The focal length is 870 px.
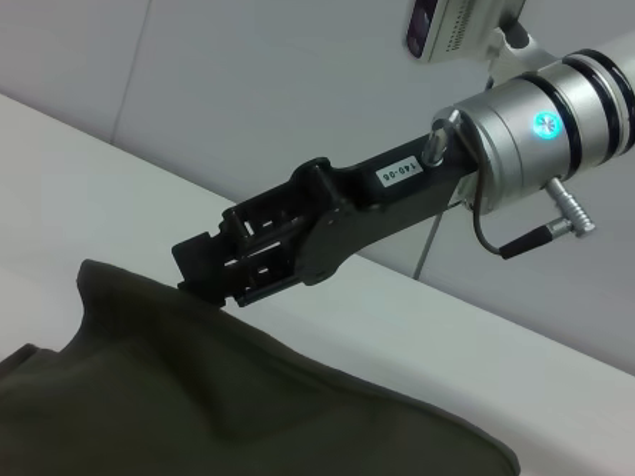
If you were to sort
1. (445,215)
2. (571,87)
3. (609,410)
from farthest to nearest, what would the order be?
1. (445,215)
2. (609,410)
3. (571,87)

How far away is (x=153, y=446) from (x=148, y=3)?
0.610m

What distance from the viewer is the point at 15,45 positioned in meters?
0.972

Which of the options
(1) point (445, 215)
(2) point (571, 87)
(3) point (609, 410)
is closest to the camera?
(2) point (571, 87)

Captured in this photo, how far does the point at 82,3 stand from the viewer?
92.8cm

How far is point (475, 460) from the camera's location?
1.641ft

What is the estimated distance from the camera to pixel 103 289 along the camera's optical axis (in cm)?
48.6

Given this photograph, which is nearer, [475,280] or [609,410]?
[609,410]

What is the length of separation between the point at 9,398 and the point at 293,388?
159 mm

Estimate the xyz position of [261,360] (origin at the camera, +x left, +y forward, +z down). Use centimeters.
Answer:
(3.2, 49.0, 6.9)

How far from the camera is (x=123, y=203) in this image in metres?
0.755

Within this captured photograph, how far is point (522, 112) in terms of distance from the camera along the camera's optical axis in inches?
17.07

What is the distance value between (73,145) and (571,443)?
561mm

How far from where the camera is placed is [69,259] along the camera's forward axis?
593mm

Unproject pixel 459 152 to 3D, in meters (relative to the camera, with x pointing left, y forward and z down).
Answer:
(-0.070, 0.438, -0.043)

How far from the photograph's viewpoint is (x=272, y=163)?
34.49 inches

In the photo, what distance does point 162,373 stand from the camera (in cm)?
46.8

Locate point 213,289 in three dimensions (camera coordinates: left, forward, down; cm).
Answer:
(5.7, 47.6, 2.8)

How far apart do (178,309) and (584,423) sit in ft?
1.029

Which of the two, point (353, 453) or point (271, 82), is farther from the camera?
point (271, 82)

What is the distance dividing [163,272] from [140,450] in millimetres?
245

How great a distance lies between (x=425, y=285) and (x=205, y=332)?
385 millimetres
